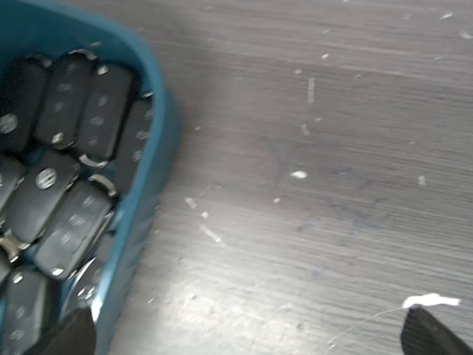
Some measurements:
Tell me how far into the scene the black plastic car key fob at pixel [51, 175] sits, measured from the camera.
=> 22.1 centimetres
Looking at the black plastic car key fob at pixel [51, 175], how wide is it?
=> 3.1 centimetres
